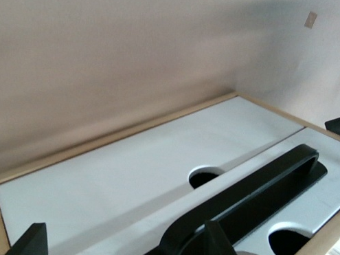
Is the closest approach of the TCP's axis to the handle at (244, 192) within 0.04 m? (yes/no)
no
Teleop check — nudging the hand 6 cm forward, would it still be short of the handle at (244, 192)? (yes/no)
no
